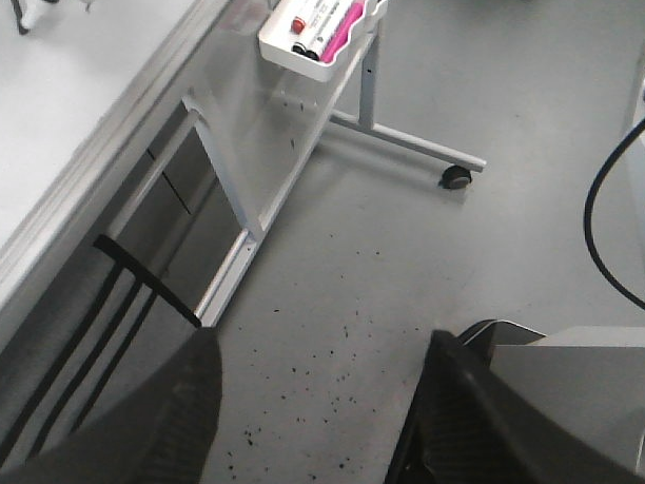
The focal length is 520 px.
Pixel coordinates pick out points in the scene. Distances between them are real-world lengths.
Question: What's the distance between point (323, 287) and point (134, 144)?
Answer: ~817 mm

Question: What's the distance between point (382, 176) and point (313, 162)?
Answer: ~169 mm

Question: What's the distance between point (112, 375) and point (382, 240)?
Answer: ~767 mm

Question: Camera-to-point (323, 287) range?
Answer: Approximately 1132 mm.

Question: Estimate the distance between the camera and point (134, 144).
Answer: 342 mm.

